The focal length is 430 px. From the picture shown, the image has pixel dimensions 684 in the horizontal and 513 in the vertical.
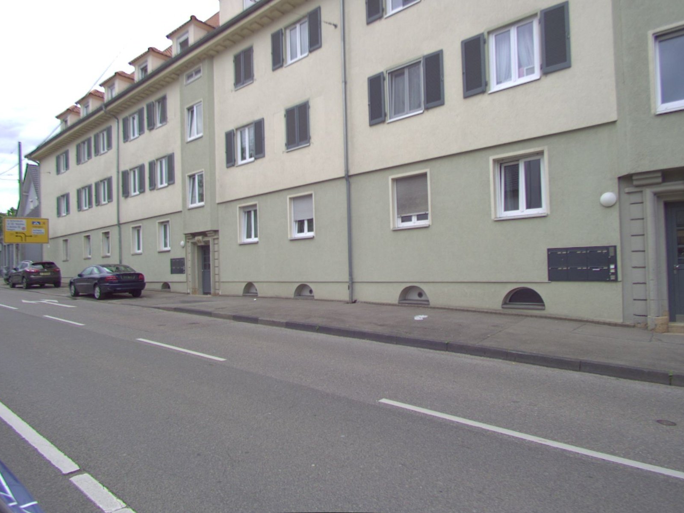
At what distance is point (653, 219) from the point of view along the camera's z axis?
26.8 ft

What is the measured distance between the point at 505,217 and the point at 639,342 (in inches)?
154

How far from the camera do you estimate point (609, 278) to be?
28.4 feet

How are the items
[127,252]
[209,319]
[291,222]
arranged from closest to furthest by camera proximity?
[209,319]
[291,222]
[127,252]

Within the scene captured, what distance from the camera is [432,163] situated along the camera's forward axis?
1117 centimetres

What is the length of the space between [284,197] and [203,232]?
15.6 ft

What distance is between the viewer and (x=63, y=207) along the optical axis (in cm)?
2908

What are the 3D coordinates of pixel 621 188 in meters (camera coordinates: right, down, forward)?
(5.54, -1.31, 8.61)

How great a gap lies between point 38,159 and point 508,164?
33.5 metres

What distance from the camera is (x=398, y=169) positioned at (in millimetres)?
11827

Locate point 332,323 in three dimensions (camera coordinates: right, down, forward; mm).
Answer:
(-229, 1492, 9702)

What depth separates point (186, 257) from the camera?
61.9 ft

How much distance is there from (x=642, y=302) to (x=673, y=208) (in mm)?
1860

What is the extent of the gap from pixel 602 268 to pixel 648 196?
60.9 inches

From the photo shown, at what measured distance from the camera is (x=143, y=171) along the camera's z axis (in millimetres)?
21229

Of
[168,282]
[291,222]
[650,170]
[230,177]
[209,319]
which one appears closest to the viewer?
[650,170]

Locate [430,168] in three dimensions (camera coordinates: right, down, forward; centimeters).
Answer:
(230, -224, 1119)

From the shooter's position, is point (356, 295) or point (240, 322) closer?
point (240, 322)

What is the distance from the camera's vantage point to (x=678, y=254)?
825 cm

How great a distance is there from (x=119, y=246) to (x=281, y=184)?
13.1 m

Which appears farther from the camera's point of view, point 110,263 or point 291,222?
point 110,263

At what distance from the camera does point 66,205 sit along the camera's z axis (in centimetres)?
2810

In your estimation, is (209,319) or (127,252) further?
(127,252)
